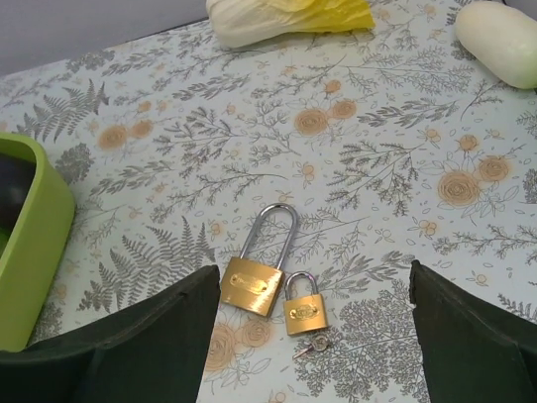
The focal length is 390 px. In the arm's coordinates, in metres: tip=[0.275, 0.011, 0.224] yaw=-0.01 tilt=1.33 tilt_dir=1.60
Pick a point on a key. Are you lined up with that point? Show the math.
Key: at (320, 342)
Spot straight below the gripper: (362, 351)
Offset right in the image ≈ -0.036 m
Offset up in the image ≈ 0.008 m
Image right, in the arm's axes = (cos(yaw), sin(yaw)) = (cos(-0.01), sin(-0.01)) = (1.000, -0.010)
Image up, in the arm's axes = (-sin(yaw), cos(yaw)) = (0.010, 1.000)
Move = offset right * image right + offset up * image up = -0.036 * (1.000, -0.010) + 0.008 * (0.010, 1.000) = (-0.036, 0.008) m
Goal = tip + move = (0.275, 0.011) + (-0.036, 0.008) = (0.239, 0.019) m
Distance to move = sqrt((-0.036)^2 + 0.008^2) = 0.037 m
Lined up (within 0.02 m)? 0.037 >= 0.02, so no
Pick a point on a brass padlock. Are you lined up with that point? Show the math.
Brass padlock: at (252, 283)
Spot straight below the gripper: (362, 351)
Offset right in the image ≈ -0.099 m
Offset up in the image ≈ 0.061 m
Image right, in the arm's axes = (cos(yaw), sin(yaw)) = (cos(-0.01), sin(-0.01)) = (1.000, -0.010)
Image up, in the arm's axes = (-sin(yaw), cos(yaw)) = (0.010, 1.000)
Move = offset right * image right + offset up * image up = -0.099 * (1.000, -0.010) + 0.061 * (0.010, 1.000) = (-0.098, 0.062) m
Goal = tip + move = (0.275, 0.011) + (-0.098, 0.062) = (0.177, 0.073) m
Distance to move = sqrt((-0.098)^2 + 0.062^2) = 0.116 m
Lined up (within 0.02 m)? 0.116 >= 0.02, so no
